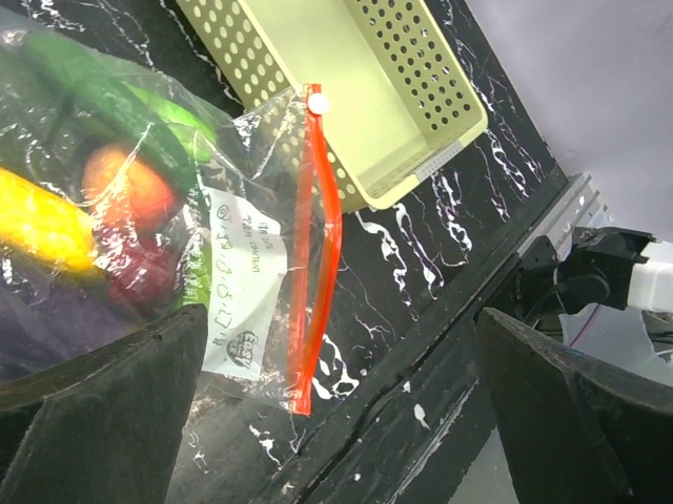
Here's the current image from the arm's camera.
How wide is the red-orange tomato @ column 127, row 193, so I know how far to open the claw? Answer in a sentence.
Edge to edge, the red-orange tomato @ column 127, row 193 spans 5.7 cm.
